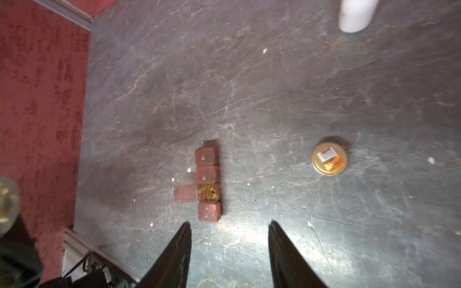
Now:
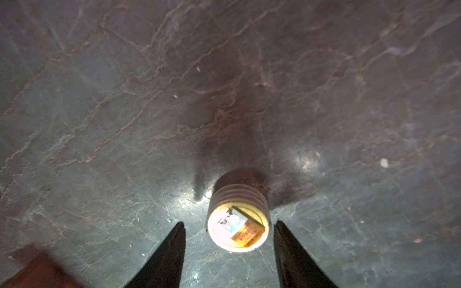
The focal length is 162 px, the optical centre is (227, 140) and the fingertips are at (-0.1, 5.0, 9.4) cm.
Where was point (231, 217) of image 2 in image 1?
[328, 150]
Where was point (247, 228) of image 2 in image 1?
[336, 158]
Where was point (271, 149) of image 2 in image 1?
[360, 131]
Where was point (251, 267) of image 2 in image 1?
[321, 201]
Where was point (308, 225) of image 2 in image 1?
[369, 184]
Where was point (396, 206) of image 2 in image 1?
[439, 194]
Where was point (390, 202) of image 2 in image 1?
[434, 189]
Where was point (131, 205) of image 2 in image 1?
[274, 136]
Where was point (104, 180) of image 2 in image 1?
[270, 120]
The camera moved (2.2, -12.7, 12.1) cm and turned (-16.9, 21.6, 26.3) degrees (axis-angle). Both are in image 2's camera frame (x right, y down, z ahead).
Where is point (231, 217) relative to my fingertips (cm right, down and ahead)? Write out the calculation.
In image 1: (328, 150)
Lens distortion: small
Corrected for the turn = (328, 150) rotated by (16.9, -21.6, -26.3) degrees = (246, 75)
Parallax in y = 75 - 217 = -142 px
Pixels from centre = 75 - 140 = -65 px
Depth = (focal length · move down - pixels from centre · move ahead) / parallax = (162 · (-12.7) - (-65) · 12.1) / (-142) = (-2057.4 - (-786.5)) / (-142) = -1270.9 / (-142) = 9.0 cm
Right of the camera ≈ 0.2 cm
Down from the camera ≈ 4.0 cm
From the fingertips = (right, down, depth) - fingertips = (0.2, 4.0, 9.0) - (-0.1, 5.0, 9.4) = (0.3, -1.0, -0.4) cm
Is that point where the fingertips would close? maybe
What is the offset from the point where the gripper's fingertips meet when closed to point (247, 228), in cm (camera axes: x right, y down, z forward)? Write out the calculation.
In image 1: (336, 158)
Lens distortion: small
Corrected for the turn = (336, 158) rotated by (16.9, -21.6, -26.3) degrees = (254, 80)
Parallax in y = 80 - 228 = -148 px
Pixels from centre = 80 - 140 = -60 px
Depth = (focal length · move down - pixels from centre · move ahead) / parallax = (162 · (-12.7) - (-60) · 12.1) / (-148) = (-2057.4 - (-726)) / (-148) = -1331.4 / (-148) = 9.0 cm
Right of the camera ≈ 1.1 cm
Down from the camera ≈ 4.6 cm
From the fingertips = (right, down, depth) - fingertips = (1.1, 4.6, 9.0) - (-0.1, 5.0, 9.4) = (1.2, -0.4, -0.4) cm
Is that point where the fingertips would close? yes
